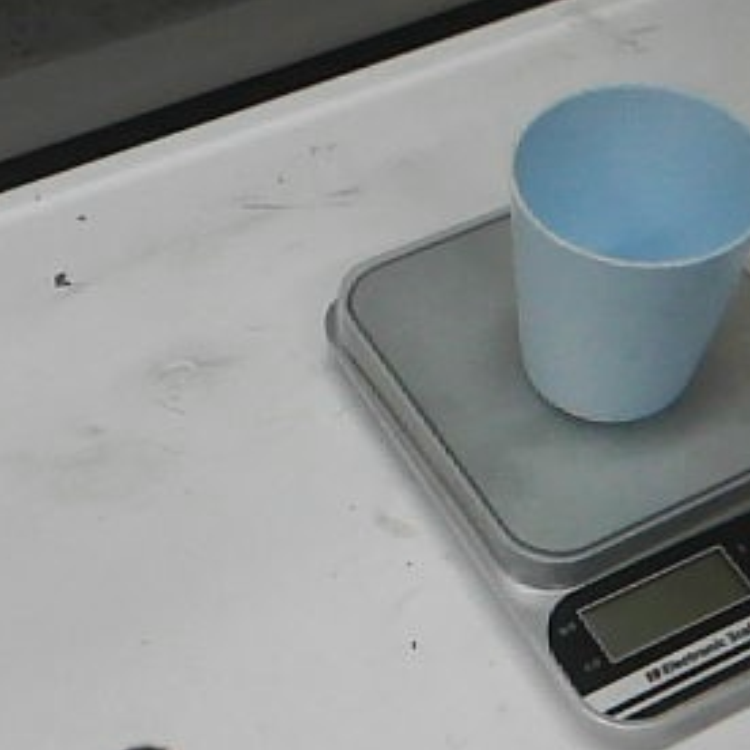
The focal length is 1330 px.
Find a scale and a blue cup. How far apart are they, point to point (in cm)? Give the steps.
Scale: at (688, 555), depth ≈ 42.4 cm
Blue cup: at (639, 183), depth ≈ 41.8 cm
Gap in the image plane ≈ 11.8 cm
Depth gap = 42.4 − 41.8 = 0.6 cm
Straight-line distance = √(gap in the image plane² + depth gap²) = √(11.8² + 0.6²) = 11.8 cm
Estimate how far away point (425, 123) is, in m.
0.582
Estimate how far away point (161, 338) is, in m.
0.510
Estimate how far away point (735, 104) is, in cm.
58.9
